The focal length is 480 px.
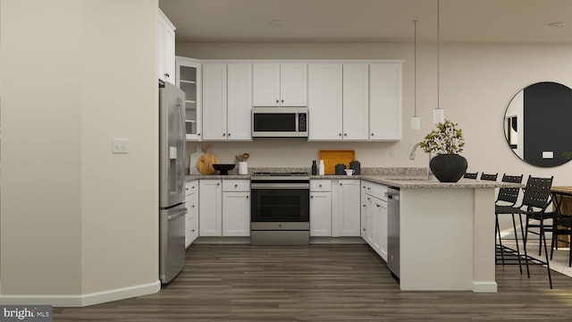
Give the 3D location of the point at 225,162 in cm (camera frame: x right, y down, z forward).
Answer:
(-87, 2, 686)

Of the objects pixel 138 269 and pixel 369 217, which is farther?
pixel 369 217

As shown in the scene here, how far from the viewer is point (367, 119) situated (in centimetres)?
649

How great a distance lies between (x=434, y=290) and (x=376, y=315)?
89cm

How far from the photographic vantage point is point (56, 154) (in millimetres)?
3559

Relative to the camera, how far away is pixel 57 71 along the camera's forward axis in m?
3.57

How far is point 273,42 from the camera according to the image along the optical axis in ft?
22.2

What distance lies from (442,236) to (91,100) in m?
3.03

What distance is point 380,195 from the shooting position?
505 centimetres

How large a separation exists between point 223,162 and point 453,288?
3.80m

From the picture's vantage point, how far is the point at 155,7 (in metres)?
3.95

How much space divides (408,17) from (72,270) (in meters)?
4.44

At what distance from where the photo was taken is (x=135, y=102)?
386 centimetres

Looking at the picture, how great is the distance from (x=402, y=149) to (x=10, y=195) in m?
4.99

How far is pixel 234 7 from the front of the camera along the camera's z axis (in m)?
5.27

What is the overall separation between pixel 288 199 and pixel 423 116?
2316mm

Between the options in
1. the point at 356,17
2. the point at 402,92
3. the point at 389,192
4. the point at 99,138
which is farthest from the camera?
the point at 402,92

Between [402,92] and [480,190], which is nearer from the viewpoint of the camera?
[480,190]

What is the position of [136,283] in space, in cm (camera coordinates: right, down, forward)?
(-122, 99, 388)

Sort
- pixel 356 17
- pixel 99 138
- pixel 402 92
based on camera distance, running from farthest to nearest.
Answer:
pixel 402 92
pixel 356 17
pixel 99 138

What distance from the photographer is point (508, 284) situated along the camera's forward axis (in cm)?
422

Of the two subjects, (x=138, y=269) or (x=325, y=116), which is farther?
(x=325, y=116)

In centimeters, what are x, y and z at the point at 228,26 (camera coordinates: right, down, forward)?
(-72, -168, 598)
